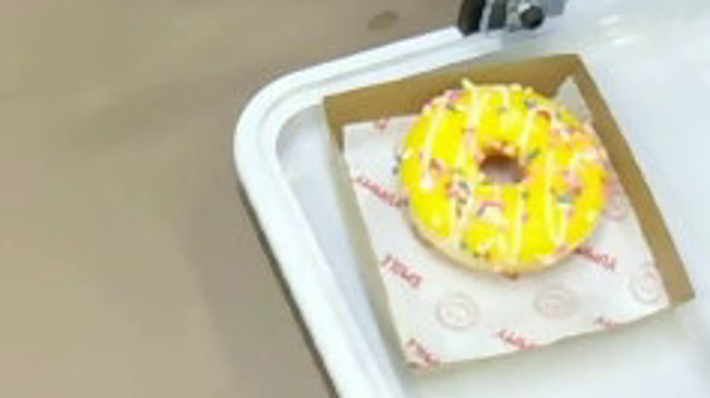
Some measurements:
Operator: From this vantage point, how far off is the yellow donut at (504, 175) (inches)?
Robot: I'd say 19 inches.
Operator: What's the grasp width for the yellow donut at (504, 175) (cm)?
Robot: 9 centimetres, roughly.
